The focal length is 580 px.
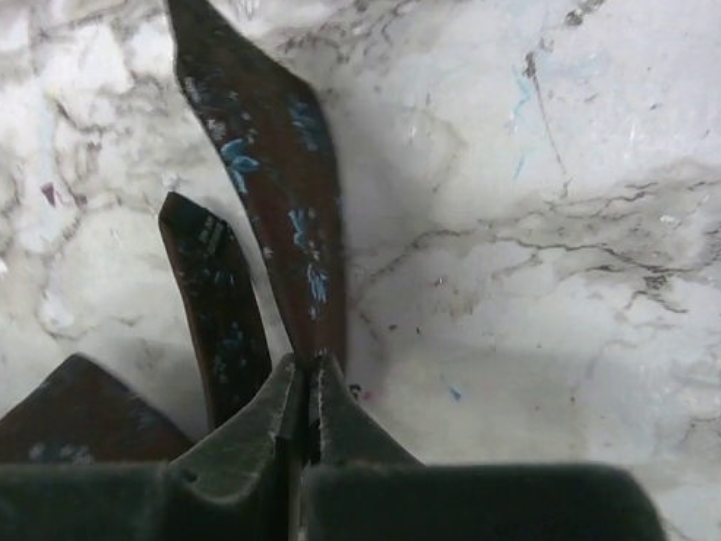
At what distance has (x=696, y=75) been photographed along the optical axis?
0.524ft

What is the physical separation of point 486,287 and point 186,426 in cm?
13.3

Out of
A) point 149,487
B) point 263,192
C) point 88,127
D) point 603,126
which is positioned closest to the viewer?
point 149,487

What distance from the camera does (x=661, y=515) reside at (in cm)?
17.6

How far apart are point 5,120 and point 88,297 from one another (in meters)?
0.084

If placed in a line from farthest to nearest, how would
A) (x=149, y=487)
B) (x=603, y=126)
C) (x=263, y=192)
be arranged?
1. (x=603, y=126)
2. (x=263, y=192)
3. (x=149, y=487)

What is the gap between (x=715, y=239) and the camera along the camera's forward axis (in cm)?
16.3

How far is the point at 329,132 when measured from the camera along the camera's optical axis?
0.636 ft

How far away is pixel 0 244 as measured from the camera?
24.9 centimetres

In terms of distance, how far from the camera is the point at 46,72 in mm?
229

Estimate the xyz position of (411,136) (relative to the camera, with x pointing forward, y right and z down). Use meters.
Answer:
(0.186, 0.016, -0.043)

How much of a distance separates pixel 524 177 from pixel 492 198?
1.1 cm

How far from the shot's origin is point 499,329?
18.4 cm

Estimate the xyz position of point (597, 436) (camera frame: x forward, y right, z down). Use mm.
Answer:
(179, 74, 52)

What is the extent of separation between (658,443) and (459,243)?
85 mm

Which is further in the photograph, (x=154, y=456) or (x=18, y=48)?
(x=18, y=48)

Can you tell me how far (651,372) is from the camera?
17.2 centimetres

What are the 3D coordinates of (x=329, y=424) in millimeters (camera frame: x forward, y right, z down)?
(95, -5, 26)

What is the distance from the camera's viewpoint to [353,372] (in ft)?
0.663

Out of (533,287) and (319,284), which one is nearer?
(319,284)

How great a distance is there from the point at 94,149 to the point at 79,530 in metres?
0.225

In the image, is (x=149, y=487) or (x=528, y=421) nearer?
(x=149, y=487)
